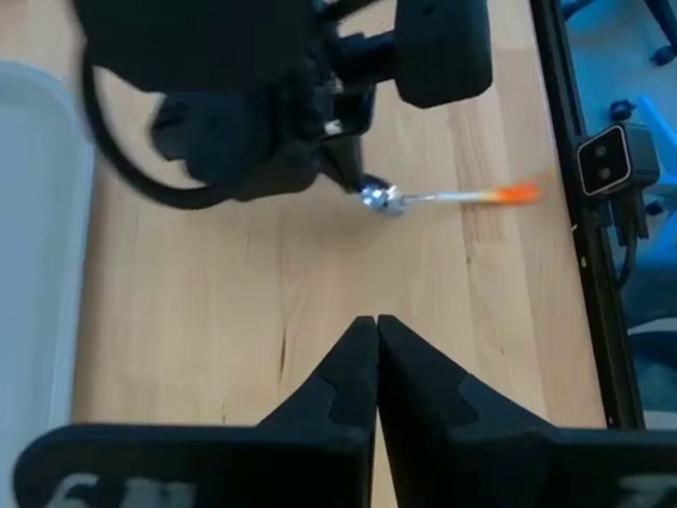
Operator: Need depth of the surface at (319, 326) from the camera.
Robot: about 314 mm
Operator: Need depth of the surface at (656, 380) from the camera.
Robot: about 872 mm
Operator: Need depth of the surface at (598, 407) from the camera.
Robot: about 338 mm
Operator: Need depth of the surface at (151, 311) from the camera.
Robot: about 295 mm
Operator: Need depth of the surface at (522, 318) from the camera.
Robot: about 346 mm
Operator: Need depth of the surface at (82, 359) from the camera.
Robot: about 279 mm
